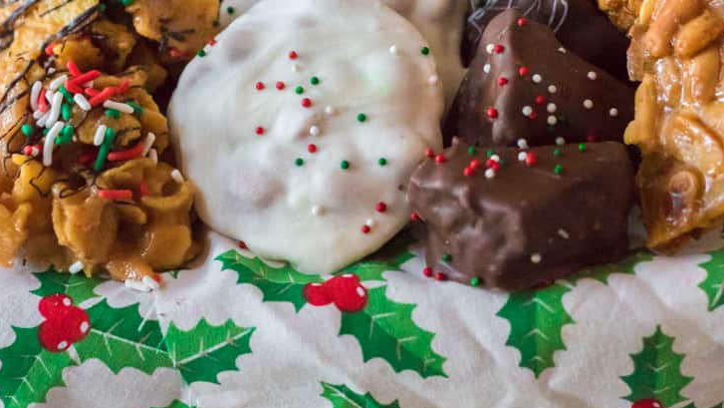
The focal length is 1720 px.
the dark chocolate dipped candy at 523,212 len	49 mm
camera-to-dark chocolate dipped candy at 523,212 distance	387 mm
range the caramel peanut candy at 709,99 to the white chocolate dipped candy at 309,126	96 mm
